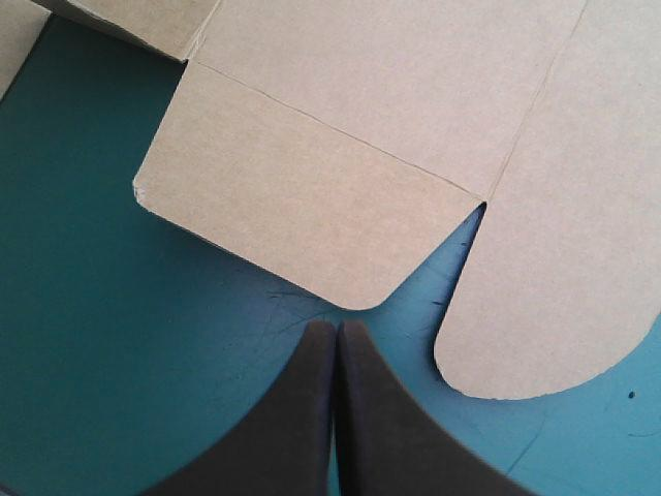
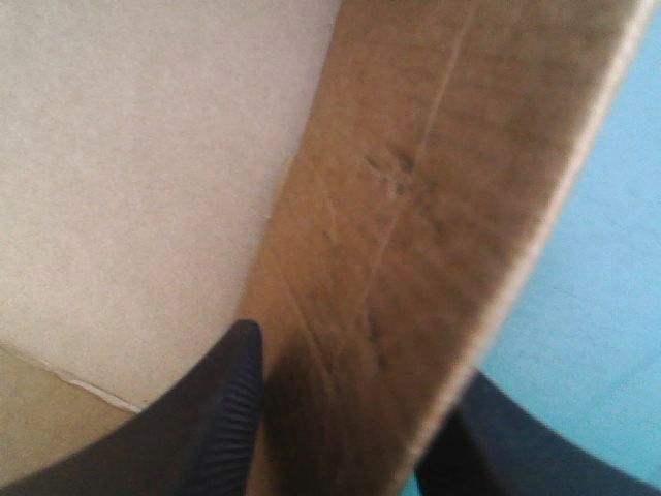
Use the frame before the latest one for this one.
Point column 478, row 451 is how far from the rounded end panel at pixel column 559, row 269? 101 mm
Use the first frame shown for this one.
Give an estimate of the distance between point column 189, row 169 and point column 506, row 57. 183 mm
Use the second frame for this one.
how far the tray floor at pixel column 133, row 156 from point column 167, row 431 128 mm
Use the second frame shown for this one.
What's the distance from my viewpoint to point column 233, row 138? 175 mm
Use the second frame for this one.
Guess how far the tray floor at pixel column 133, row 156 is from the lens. 181 mm
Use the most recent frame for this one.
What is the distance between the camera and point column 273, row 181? 175 mm
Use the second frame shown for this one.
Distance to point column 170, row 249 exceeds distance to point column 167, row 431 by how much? 111 mm
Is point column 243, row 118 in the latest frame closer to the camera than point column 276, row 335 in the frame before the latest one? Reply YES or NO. YES
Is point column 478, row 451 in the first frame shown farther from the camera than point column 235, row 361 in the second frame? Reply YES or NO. YES
